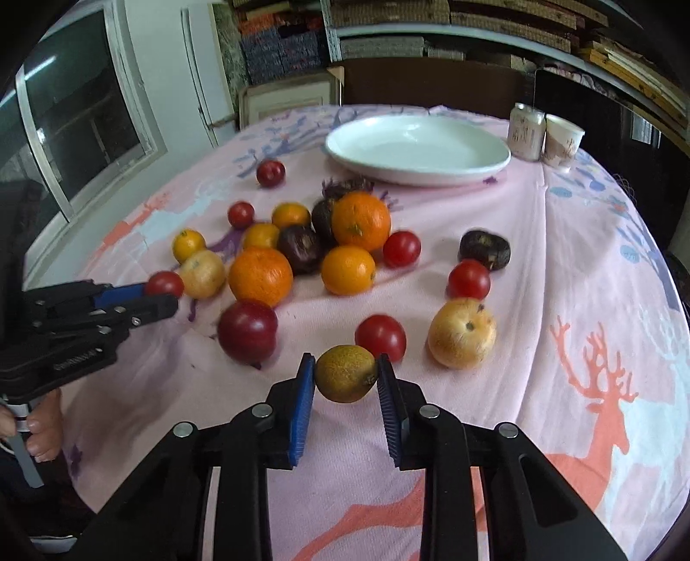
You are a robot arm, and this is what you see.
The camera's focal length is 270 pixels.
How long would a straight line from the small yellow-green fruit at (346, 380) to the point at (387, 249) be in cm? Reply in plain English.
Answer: My estimate is 11.4 cm.
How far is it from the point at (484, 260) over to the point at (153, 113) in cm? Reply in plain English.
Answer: The distance is about 148.5 cm.
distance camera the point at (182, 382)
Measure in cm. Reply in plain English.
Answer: I'd say 15.8 cm.
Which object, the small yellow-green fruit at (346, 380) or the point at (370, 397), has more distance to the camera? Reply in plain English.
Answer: The point at (370, 397).
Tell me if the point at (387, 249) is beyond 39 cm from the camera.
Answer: No
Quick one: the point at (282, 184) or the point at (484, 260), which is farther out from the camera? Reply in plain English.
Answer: The point at (282, 184) is the farther one.
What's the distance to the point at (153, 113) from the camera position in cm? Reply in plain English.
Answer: It's 80.4 cm away.
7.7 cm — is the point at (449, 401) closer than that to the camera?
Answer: No
